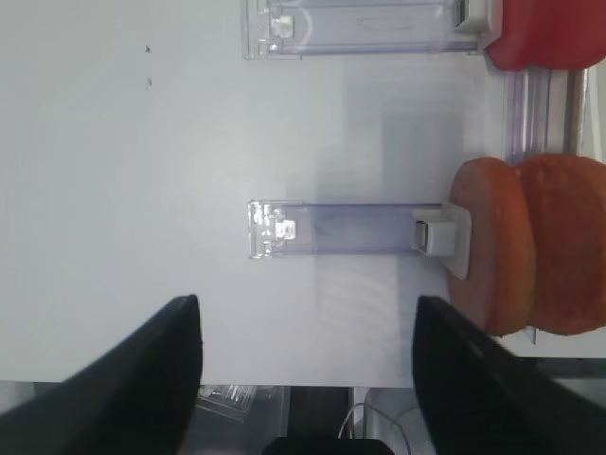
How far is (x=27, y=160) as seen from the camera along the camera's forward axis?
312 mm

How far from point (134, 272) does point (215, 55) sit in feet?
0.508

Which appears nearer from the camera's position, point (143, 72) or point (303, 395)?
point (143, 72)

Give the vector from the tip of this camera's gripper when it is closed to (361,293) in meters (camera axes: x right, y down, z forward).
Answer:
(0.038, 0.031, 0.193)

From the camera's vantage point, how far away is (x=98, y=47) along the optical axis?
30.1 cm

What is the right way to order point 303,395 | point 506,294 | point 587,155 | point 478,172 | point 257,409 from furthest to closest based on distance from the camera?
point 257,409 > point 303,395 > point 587,155 > point 478,172 > point 506,294

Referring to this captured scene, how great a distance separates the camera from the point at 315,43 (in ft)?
0.968

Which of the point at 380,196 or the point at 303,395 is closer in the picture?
the point at 380,196

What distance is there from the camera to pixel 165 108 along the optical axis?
11.95 inches

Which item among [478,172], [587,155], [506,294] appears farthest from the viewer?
[587,155]

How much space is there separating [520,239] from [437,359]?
127 mm

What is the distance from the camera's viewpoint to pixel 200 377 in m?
0.119

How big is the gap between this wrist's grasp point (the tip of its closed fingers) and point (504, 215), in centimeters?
12.8

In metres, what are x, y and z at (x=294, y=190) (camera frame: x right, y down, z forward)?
(-0.006, -0.011, 0.307)

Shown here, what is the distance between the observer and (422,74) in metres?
0.296

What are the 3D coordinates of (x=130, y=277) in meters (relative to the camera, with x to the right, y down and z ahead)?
(-0.119, 0.049, 0.319)

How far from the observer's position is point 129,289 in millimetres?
321

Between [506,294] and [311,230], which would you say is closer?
[506,294]

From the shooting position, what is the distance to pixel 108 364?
0.275 feet

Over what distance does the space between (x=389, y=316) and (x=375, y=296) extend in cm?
1.7

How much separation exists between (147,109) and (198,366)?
22.7 centimetres

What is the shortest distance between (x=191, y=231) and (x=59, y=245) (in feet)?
0.301

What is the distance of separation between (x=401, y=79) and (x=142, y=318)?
9.31 inches

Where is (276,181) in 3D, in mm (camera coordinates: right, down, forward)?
(-19, -16, 307)

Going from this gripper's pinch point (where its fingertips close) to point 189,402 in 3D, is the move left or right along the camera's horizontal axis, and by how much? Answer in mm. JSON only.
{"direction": "left", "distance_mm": 28}

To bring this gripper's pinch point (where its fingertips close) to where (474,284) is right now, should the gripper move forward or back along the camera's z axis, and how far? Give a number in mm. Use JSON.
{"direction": "forward", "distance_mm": 118}

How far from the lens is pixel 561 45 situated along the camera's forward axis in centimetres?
23.7
